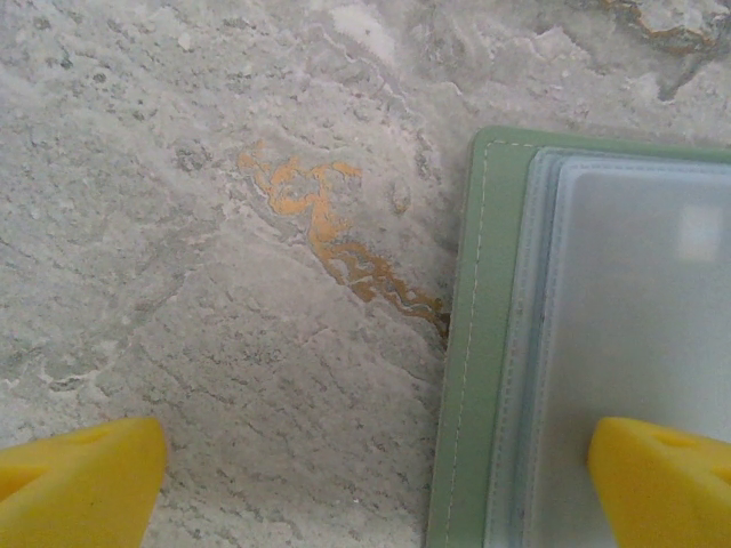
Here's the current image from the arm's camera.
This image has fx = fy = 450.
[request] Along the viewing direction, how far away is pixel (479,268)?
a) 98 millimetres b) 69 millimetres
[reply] a
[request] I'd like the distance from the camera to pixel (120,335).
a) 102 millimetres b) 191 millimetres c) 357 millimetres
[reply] a
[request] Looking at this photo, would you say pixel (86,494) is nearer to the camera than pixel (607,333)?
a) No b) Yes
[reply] b
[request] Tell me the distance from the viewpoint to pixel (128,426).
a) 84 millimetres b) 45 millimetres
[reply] a
